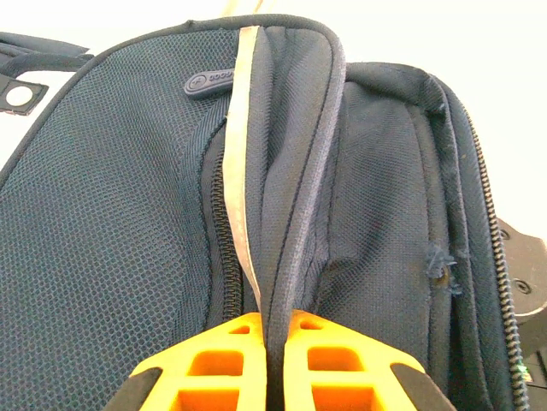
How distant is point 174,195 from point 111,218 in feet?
0.090

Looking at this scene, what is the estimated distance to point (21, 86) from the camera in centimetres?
35.1

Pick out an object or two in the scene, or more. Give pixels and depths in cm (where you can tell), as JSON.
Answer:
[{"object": "backpack", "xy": [103, 214], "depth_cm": 13.1}, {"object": "white strip", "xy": [240, 171]}, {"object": "zipper", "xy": [498, 257]}]

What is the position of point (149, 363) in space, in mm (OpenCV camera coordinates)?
(-24, 31, 65)

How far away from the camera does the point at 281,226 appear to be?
84 millimetres

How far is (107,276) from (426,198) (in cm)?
11.4

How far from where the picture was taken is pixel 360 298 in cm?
10.4

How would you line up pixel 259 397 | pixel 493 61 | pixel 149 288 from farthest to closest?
pixel 493 61 > pixel 149 288 > pixel 259 397

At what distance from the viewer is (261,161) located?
103 mm

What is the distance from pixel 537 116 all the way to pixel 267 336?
54.7 centimetres

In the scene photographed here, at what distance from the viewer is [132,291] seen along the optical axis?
0.117 m

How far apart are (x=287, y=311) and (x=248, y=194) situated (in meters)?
0.037

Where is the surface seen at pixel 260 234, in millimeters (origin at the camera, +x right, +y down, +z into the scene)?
(-3, 8, 94)

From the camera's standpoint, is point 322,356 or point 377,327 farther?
point 377,327

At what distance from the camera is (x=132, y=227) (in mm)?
128

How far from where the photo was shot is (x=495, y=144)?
493 mm

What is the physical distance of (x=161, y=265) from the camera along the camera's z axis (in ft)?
0.394

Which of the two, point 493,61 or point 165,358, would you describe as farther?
point 493,61
